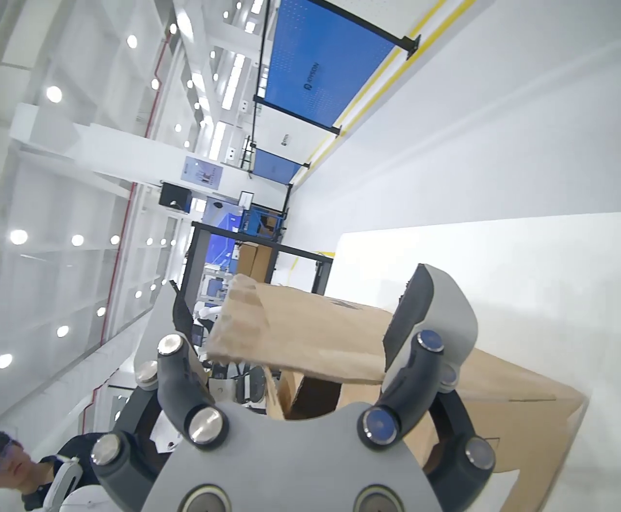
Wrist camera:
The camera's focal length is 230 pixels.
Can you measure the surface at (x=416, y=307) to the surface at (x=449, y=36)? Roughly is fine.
2139 mm

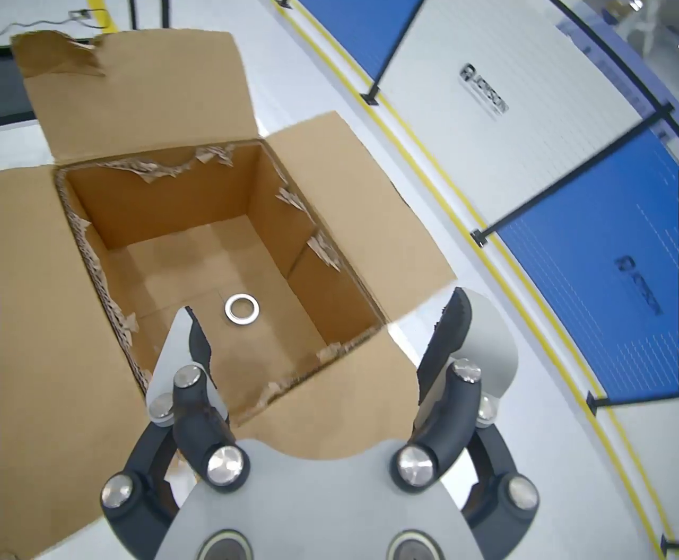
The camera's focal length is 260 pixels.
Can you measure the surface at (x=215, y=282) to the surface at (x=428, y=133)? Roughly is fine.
2280 mm

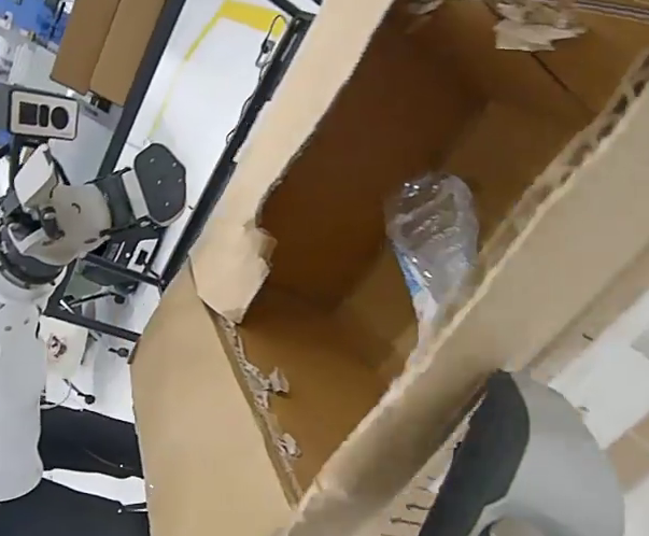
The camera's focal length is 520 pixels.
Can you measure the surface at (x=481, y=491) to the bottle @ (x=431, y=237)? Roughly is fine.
314 mm

